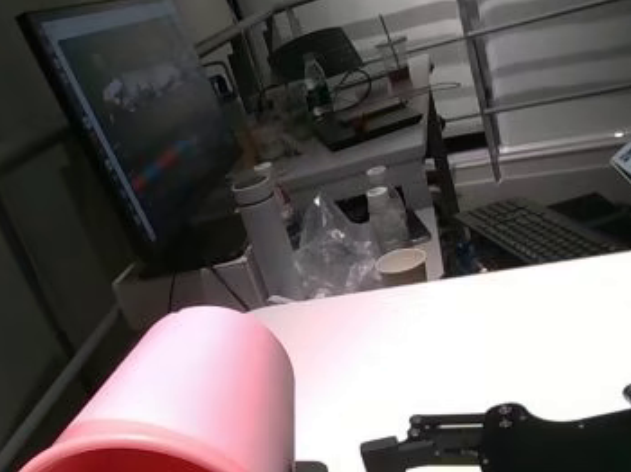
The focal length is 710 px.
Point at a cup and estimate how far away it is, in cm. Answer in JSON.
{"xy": [404, 265], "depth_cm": 102.1}
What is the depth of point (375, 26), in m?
3.189
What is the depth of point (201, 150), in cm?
137.1
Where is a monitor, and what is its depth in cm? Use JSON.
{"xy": [132, 87], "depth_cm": 113.7}
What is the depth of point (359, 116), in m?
1.757
